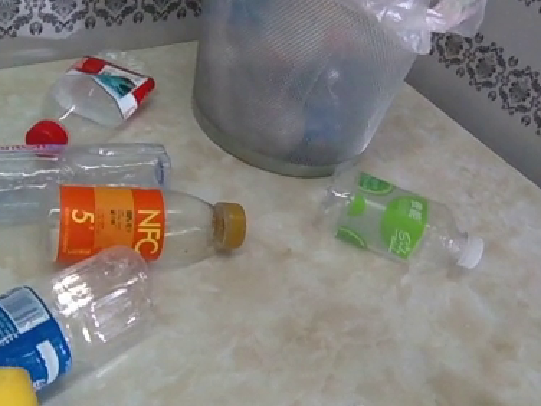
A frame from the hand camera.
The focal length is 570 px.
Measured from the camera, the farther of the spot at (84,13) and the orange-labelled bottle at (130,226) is the spot at (84,13).
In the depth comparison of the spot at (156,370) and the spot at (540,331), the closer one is the spot at (156,370).
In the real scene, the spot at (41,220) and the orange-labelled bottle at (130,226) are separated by 93 mm, point to point.
